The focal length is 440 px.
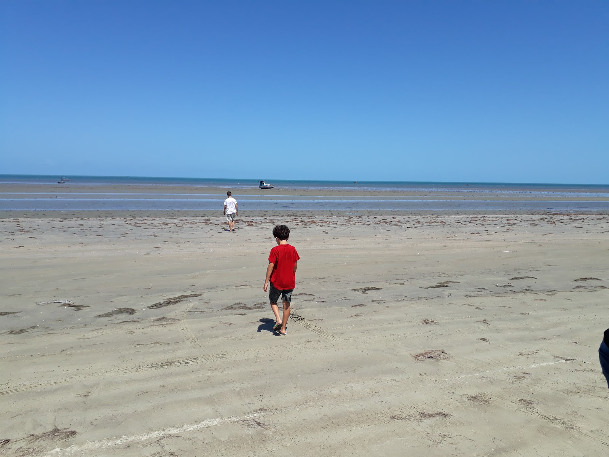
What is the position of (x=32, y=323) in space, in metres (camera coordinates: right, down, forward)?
(-3.82, 1.34, 6.20)

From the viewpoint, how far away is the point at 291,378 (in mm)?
4484

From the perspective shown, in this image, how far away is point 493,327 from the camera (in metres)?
6.02

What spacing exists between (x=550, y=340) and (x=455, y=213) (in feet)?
81.6

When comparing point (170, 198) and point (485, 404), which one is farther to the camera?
point (170, 198)

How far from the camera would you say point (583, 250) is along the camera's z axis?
41.3ft

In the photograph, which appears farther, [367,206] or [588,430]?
[367,206]

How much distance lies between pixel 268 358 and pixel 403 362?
4.96 ft

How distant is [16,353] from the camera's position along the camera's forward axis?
5.10 m

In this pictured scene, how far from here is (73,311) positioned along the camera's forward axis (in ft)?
22.3

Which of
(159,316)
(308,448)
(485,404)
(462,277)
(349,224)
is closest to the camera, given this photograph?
(308,448)

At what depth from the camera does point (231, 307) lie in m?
7.14

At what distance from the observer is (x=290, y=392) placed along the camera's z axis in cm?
417

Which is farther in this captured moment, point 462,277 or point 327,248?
point 327,248

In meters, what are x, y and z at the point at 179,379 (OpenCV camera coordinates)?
(-1.26, 1.52, 4.43)

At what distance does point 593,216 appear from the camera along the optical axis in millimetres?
27766

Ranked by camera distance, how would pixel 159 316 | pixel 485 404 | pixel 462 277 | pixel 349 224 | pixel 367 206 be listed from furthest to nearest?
pixel 367 206 > pixel 349 224 > pixel 462 277 > pixel 159 316 > pixel 485 404

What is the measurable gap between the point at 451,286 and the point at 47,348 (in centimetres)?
677

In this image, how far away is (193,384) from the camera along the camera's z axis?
431 centimetres

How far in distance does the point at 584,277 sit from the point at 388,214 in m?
18.8

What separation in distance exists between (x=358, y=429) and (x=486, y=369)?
187cm

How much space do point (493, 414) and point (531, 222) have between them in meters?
21.3

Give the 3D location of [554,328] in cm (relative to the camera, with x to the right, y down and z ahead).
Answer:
(338, 135, 595)
